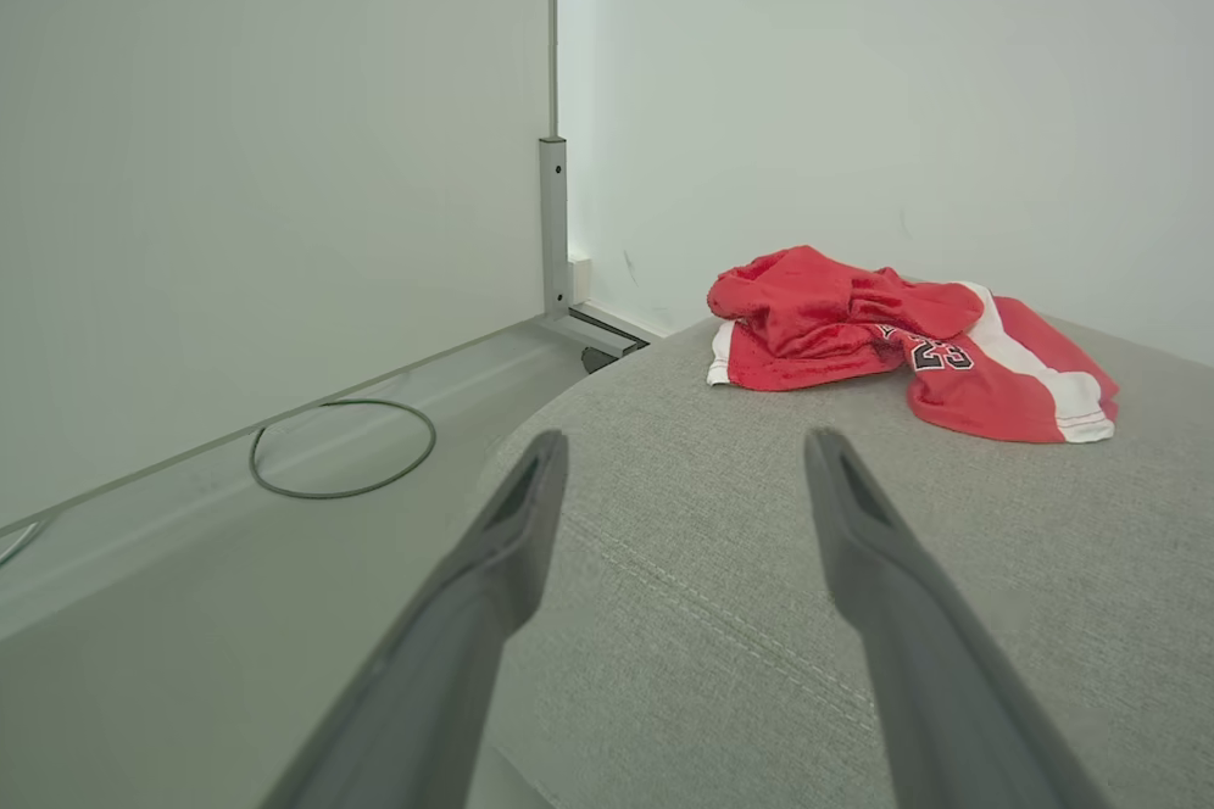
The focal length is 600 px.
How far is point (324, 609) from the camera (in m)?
0.593
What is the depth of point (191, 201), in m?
0.599
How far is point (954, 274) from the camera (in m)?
0.749
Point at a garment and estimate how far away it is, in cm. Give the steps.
Position in the image: (828, 322)
Edge pixels: (710, 305), (1114, 384)
Span in the image = √((1114 - 710)² + (384 - 305)²) = 412 px
Real span ≈ 26.8 cm
Depth = focal length × real span / span in the image = 600 × 26.8 / 412 = 39.0 cm
